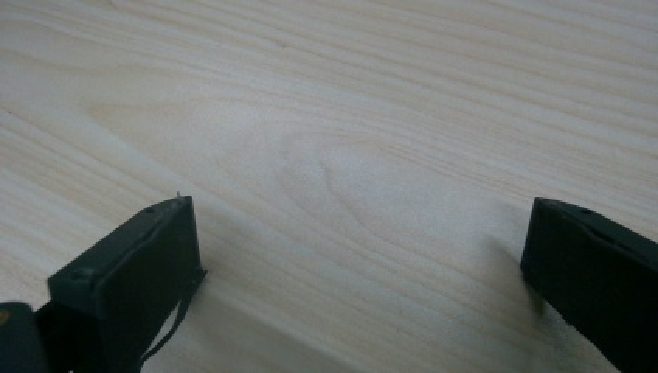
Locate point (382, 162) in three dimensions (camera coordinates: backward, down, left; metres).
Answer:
(-0.113, -0.008, -0.018)

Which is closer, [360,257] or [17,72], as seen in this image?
[360,257]

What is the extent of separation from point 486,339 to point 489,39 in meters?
0.12

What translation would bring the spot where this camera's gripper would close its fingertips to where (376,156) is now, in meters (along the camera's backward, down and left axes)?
(-0.002, -0.017, -0.007)

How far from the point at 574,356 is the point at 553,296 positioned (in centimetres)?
2.4

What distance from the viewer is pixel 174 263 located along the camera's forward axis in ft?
0.24

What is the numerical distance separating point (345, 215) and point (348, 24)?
0.09m

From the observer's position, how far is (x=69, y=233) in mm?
103

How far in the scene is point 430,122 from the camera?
0.394 ft

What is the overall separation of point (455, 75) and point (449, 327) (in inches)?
3.61

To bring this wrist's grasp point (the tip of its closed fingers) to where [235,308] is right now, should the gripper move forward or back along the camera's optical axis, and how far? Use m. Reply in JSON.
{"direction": "back", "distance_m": 0.020}

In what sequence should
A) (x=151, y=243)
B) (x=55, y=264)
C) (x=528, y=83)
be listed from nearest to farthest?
(x=151, y=243), (x=55, y=264), (x=528, y=83)

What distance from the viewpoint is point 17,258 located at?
99mm

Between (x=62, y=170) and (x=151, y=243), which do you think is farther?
(x=62, y=170)

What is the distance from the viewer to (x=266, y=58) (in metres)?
0.14

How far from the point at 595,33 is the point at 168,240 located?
17.8cm

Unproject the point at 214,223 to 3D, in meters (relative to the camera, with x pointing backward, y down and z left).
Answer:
(-0.104, 0.011, 0.035)

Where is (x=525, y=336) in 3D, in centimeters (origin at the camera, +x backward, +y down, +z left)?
(-8.8, 4.0, -5.2)

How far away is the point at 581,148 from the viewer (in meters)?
0.11

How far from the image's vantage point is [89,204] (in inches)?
4.21

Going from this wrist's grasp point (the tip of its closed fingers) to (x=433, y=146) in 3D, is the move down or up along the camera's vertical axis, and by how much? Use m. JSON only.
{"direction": "up", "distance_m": 0.020}

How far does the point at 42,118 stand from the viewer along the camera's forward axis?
12.3 centimetres

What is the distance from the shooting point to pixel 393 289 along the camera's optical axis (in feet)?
0.31

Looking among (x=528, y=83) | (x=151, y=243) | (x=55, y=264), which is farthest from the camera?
(x=528, y=83)

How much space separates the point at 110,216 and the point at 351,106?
88mm

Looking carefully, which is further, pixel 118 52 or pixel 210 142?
pixel 118 52

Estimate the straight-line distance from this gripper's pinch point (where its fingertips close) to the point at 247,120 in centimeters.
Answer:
4.9
